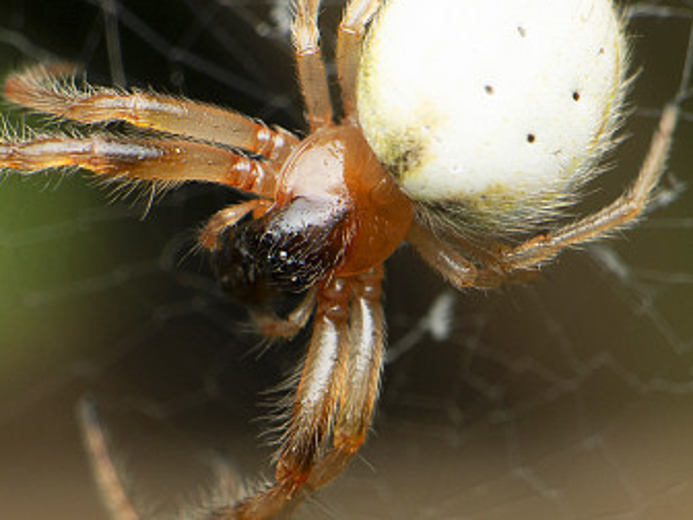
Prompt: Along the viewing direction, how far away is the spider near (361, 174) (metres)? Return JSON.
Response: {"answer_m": 0.027}

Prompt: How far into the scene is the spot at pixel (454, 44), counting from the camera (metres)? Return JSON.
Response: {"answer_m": 0.023}

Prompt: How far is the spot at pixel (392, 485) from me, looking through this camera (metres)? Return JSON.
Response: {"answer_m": 0.034}

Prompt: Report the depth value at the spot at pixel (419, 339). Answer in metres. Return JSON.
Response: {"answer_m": 0.034}

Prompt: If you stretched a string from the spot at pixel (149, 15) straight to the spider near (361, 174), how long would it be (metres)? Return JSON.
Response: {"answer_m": 0.008}

